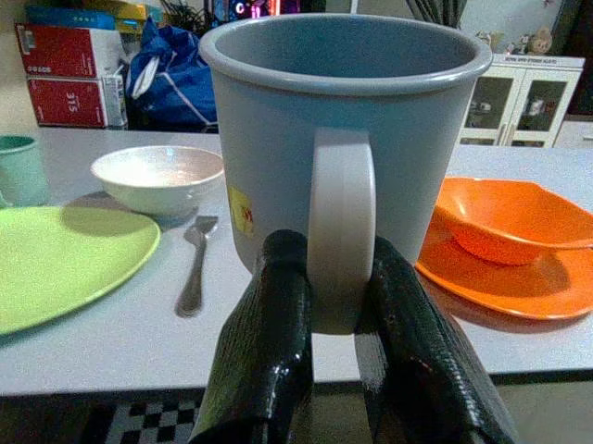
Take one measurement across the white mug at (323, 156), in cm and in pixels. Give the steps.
True span ≈ 6.9 cm
Edge pixels: (218, 118), (435, 198)
Apparent span = √((435 − 218)² + (198 − 118)²) = 231 px
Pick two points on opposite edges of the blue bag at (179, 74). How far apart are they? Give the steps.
True span ≈ 22.3 cm
Edge pixels: (162, 122), (194, 35)
Apparent span = √((194 − 162)² + (122 − 35)²) = 93 px
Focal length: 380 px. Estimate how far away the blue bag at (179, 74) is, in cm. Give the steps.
Distance from the camera = focal length × true span ÷ apparent span = 380 × 22.3 ÷ 93 = 91.1 cm
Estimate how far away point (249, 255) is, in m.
0.128
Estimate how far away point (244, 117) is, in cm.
9.7
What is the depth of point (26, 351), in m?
0.258
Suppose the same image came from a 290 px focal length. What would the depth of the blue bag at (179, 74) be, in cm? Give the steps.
Distance from the camera = focal length × true span ÷ apparent span = 290 × 22.3 ÷ 93 = 69.5 cm
